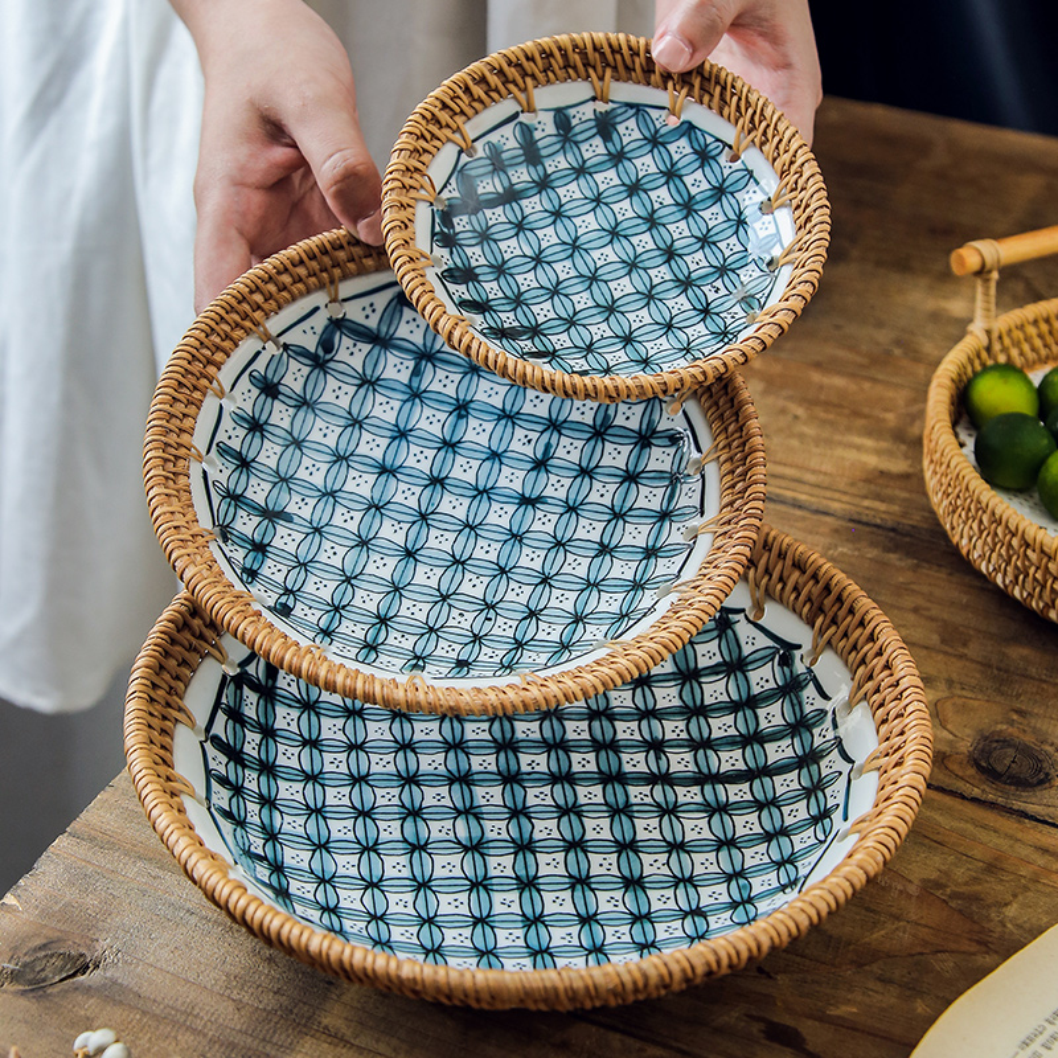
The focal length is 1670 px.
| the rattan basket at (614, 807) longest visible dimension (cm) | 25.9 |
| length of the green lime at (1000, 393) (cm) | 3.1 |
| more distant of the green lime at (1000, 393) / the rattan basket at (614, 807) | green lime |
